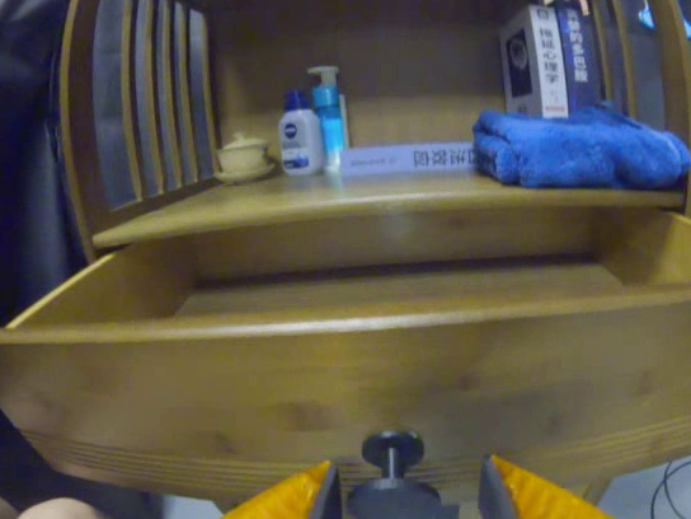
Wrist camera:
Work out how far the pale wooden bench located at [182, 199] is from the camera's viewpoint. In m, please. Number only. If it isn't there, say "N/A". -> N/A
What depth would a depth sensor at the camera report for the wooden cabinet located at [374, 3] (m)? Number only. If it isn't there, say "N/A". -> 0.546
Can you see the drawer? -> yes
Measure point [615, 449] to point [675, 380], straight line. In m, please. Number only. -> 0.052
Checking: how far is the blue pump bottle located at [328, 117] from my camera right now (m)? Number only. If it isn't there, say "N/A". -> 0.546
Need depth of point [422, 124] from the camera. In m, please. Number only. -> 0.603
